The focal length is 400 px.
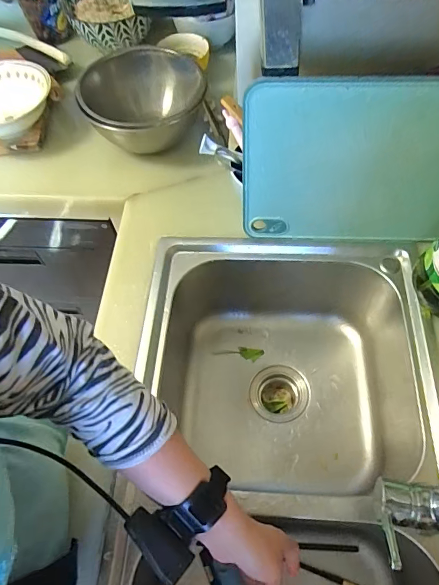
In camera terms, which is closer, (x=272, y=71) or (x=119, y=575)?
(x=119, y=575)

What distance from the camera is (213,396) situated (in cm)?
72.0

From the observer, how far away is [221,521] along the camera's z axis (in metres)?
0.370

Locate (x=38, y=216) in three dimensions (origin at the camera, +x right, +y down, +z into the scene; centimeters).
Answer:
(-36.5, -14.8, 83.4)

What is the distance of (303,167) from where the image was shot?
0.600 meters

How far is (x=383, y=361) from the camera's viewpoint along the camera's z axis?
0.696 m

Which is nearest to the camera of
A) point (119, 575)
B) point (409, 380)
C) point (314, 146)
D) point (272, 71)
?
point (119, 575)

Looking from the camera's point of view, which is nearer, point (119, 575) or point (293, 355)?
point (119, 575)

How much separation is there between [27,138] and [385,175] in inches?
26.59

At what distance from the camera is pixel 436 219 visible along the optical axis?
2.106 ft

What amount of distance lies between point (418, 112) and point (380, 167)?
0.291 feet

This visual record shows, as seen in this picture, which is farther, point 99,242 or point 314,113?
point 99,242

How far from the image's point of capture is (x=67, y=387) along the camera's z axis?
319 mm

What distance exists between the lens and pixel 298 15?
0.434 metres

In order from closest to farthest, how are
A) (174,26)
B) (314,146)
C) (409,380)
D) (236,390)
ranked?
(314,146) → (409,380) → (236,390) → (174,26)

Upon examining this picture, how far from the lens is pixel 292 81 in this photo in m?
0.490

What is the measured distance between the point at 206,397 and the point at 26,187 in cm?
52.0

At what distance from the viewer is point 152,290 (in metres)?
0.642

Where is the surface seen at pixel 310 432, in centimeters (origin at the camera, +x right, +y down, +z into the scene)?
(16.2, 25.0, 66.8)

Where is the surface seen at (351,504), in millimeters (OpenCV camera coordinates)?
(162, 261, 456)

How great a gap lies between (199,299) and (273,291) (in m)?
0.153

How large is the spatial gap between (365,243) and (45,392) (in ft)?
1.739

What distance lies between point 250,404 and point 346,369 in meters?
0.191
